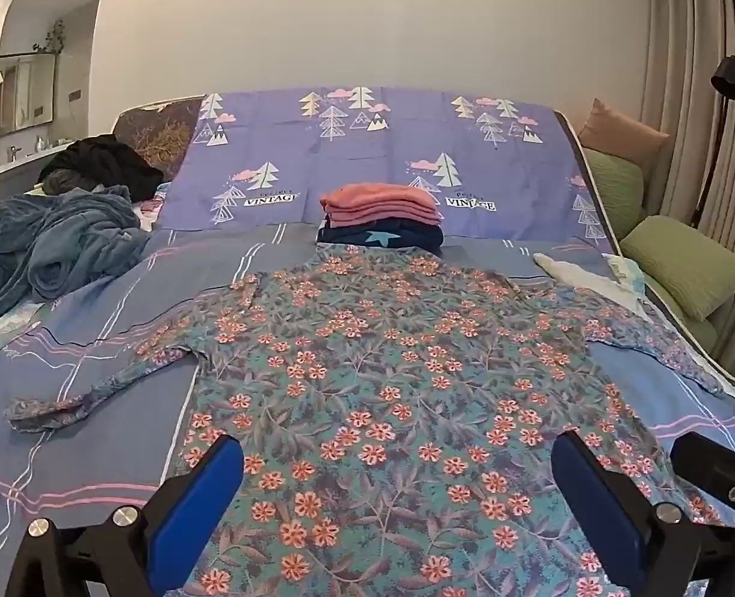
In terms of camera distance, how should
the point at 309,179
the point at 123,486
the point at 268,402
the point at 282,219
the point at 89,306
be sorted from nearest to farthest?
the point at 123,486 < the point at 268,402 < the point at 89,306 < the point at 282,219 < the point at 309,179

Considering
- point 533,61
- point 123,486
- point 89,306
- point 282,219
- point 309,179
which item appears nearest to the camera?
point 123,486

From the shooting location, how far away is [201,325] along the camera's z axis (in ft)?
1.37

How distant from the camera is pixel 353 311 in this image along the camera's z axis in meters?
0.45

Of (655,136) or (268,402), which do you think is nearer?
(268,402)

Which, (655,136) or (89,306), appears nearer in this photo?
(89,306)

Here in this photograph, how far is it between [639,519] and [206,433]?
0.29 metres

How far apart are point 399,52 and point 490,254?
114.0cm

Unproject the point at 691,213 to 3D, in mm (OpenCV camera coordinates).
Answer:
(1339, -402, 1084)

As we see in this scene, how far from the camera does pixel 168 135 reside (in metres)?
1.23

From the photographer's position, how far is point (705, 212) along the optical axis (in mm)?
986

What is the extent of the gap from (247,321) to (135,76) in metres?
1.70

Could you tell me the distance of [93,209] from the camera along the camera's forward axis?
776 millimetres

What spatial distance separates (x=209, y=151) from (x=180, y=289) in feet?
2.83

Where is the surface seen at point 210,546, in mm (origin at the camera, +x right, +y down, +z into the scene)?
(-106, 155, 184)

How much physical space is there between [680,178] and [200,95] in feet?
6.75

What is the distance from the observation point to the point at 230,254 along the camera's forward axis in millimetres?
658

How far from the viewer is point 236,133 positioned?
4.075 feet

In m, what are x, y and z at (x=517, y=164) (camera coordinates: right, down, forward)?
(0.527, -0.492, 1.197)

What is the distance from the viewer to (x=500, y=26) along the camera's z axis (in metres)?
1.21

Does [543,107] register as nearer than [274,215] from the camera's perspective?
No

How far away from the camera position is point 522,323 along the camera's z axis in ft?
1.47

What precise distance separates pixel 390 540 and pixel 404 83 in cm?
156.4
